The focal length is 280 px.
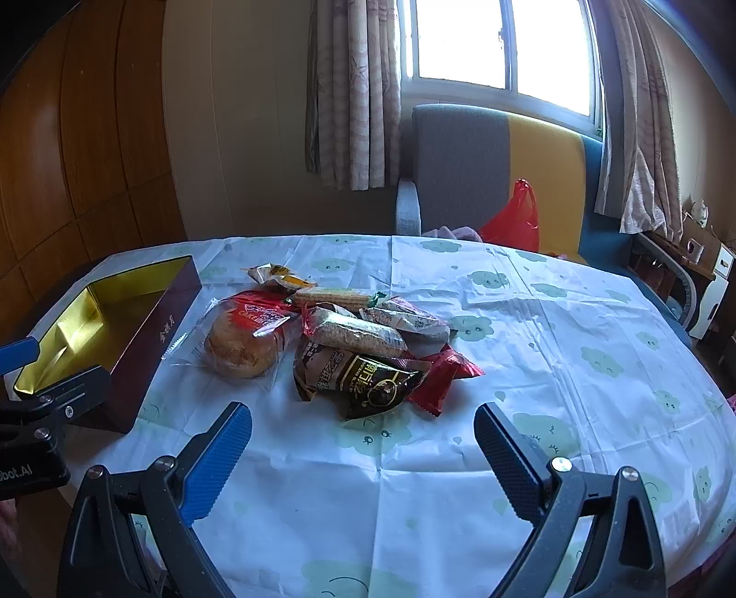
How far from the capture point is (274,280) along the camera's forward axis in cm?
34.5

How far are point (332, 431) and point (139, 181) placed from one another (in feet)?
5.833

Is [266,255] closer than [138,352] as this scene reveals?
No

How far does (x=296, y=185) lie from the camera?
4.399 feet

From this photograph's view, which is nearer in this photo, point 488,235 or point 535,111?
point 488,235

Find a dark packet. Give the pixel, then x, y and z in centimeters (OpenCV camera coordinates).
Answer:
(364,382), at (0.2, 4.8, 21.9)

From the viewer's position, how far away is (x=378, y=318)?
0.273m

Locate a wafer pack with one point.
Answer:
[334, 297]

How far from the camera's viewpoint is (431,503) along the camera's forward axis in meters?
0.159

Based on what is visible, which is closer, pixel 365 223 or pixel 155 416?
pixel 155 416

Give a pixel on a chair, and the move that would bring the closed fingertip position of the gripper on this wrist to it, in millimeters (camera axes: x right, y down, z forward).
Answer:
[460,166], offset (377, -629, 787)

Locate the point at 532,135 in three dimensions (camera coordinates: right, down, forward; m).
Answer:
(0.684, -0.742, 0.791)

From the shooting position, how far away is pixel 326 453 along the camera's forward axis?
19.3cm

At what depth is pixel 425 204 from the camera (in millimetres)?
1006

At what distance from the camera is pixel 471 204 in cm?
97.4

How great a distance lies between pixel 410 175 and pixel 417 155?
0.556 feet

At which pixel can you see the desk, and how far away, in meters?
(552, 368), 0.250 meters

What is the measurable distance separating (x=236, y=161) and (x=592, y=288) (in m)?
1.664

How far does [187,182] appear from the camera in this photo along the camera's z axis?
1.384m

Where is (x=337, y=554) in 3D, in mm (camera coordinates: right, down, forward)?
(-15, 147, 132)

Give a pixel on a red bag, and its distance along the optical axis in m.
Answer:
(515, 216), 0.636 m

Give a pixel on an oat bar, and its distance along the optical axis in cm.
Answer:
[357, 336], 23.5 cm

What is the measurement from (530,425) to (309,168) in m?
1.403
